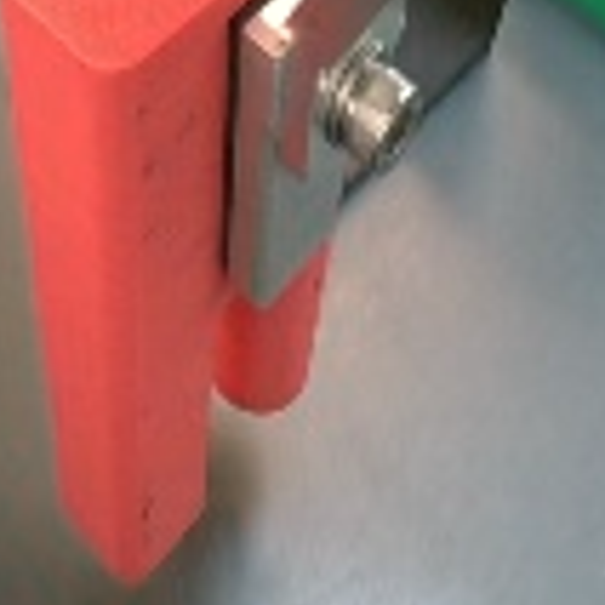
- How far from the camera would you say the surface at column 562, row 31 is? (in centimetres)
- 32.2 centimetres.
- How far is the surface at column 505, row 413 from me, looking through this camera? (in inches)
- 9.7 inches from the camera.
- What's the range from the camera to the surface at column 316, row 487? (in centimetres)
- Roughly 22.8 centimetres.
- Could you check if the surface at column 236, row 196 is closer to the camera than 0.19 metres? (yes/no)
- yes
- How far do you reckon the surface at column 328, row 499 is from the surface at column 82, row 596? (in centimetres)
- Roughly 6.4 centimetres.
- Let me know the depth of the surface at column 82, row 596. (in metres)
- The camera is 0.205 metres from the surface at column 82, row 596.
